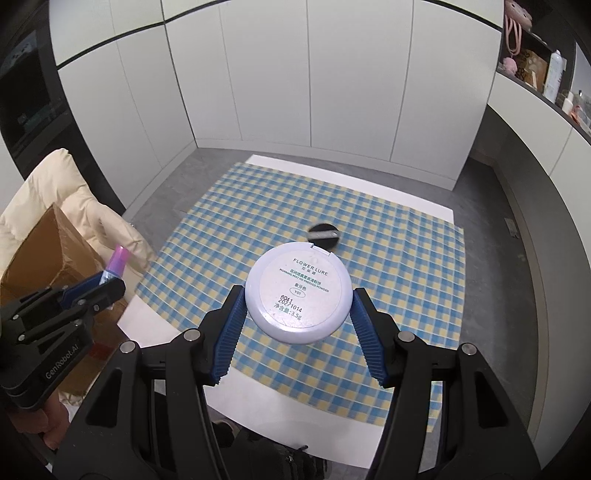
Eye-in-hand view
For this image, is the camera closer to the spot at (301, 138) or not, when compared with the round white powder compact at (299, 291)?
No
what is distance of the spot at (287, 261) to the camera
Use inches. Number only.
4.7
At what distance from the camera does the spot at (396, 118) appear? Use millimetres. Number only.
960
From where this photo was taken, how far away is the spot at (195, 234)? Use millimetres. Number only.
436
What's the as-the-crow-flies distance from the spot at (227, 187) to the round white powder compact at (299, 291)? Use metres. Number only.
0.462
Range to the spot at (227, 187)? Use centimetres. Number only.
52.0
